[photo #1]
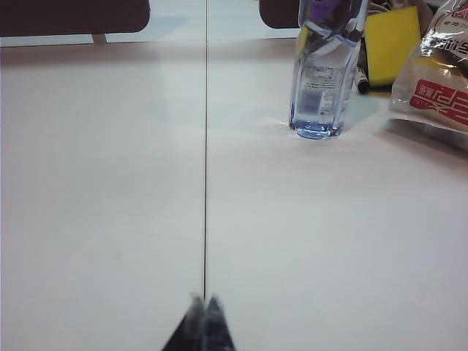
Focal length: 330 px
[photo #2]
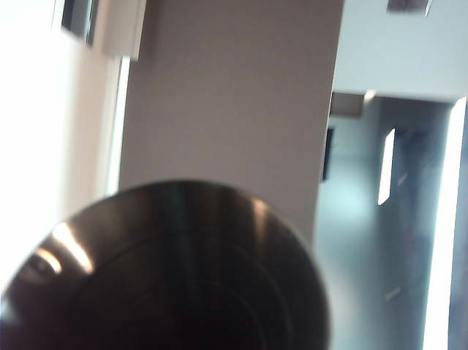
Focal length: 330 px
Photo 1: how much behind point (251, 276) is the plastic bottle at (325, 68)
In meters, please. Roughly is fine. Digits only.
0.09
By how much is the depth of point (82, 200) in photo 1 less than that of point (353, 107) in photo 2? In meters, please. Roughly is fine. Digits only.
1.99
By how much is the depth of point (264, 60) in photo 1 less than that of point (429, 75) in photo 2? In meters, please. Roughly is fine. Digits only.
0.64
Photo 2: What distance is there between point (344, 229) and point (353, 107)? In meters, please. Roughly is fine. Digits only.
0.84
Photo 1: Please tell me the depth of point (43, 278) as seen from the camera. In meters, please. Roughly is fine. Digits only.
0.23
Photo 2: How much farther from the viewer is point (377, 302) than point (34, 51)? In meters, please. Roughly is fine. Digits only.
1.88
